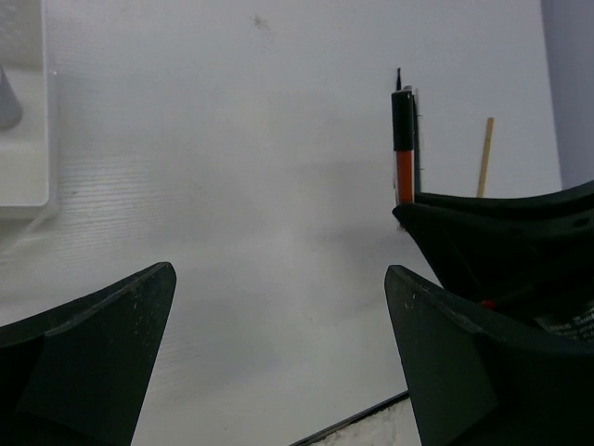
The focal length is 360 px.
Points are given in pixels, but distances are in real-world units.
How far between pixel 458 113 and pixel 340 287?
0.33m

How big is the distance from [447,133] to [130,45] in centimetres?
41.9

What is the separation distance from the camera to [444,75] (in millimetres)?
522

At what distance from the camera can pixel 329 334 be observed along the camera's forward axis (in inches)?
15.67

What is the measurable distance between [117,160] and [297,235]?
184 millimetres

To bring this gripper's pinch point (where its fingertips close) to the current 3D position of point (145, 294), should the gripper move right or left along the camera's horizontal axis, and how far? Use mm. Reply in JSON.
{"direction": "left", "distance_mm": 44}

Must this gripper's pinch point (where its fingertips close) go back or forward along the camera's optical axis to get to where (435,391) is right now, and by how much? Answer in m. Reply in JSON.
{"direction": "back", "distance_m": 0.051}

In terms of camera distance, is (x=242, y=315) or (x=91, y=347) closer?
(x=91, y=347)

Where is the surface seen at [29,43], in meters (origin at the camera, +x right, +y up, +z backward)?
(-0.200, 0.140, -0.271)

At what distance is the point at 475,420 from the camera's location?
0.255 feet

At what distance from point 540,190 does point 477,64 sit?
255 millimetres

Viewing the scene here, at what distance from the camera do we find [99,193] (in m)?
0.29

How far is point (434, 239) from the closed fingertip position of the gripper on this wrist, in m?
0.15

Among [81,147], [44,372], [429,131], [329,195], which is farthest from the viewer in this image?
[429,131]

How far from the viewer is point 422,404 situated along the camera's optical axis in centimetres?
10.8

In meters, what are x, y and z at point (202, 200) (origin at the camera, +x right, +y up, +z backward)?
(-0.083, 0.026, -0.335)

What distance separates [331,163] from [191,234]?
0.583 feet

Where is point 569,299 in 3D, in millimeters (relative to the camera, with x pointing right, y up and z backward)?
(158, -40, -205)

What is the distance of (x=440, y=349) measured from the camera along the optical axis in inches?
3.76

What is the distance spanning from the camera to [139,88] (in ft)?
1.02

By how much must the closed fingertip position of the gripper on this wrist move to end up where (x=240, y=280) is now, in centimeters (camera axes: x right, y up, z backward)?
(-4.5, -3.2, -20.0)

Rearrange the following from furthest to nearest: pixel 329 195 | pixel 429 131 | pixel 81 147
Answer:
1. pixel 429 131
2. pixel 329 195
3. pixel 81 147

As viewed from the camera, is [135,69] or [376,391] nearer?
[135,69]

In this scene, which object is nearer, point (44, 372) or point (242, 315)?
point (44, 372)

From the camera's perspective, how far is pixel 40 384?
7.1 centimetres

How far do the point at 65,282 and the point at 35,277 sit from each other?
20 mm

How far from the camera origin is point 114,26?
0.30 meters
